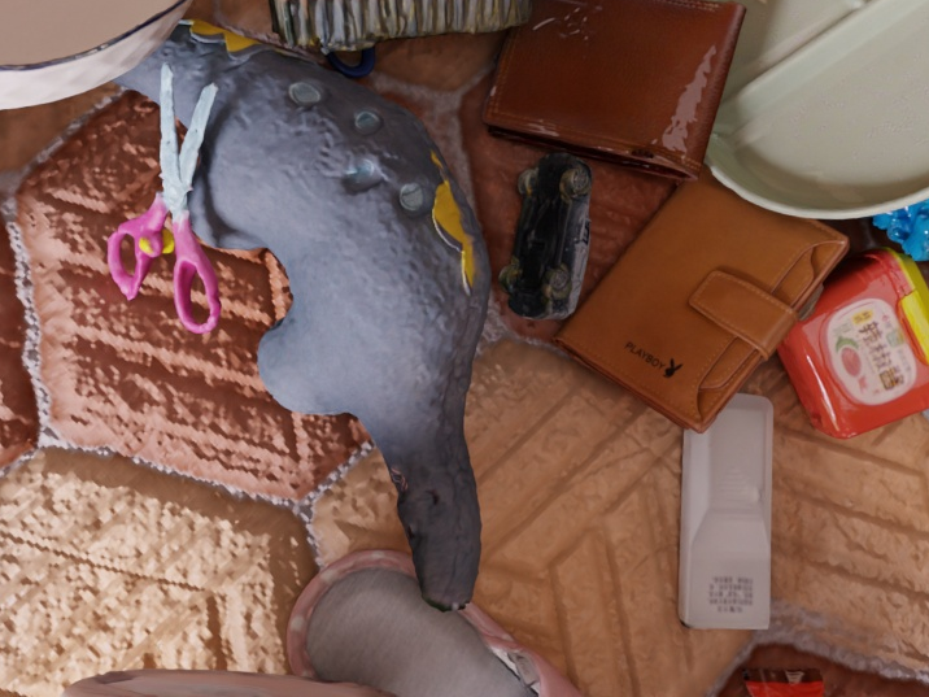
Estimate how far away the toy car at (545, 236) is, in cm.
63.4
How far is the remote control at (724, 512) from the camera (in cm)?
64.5
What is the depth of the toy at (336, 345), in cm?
58.1
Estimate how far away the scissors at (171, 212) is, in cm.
55.6
